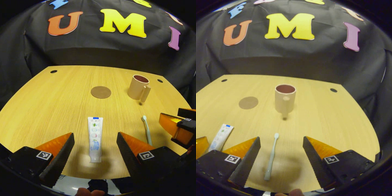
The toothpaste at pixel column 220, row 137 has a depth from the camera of 17.4 cm.
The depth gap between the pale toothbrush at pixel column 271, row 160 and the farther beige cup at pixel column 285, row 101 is 9.6 cm.
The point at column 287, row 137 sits 25.1 cm from the camera.
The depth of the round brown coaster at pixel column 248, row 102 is 36.6 cm.
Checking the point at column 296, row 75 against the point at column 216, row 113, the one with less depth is the point at column 216, row 113.
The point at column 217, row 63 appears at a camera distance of 55.4 cm.
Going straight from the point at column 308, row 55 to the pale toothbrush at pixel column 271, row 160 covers 67.9 cm.
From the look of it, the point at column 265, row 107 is 35.8 cm from the camera.
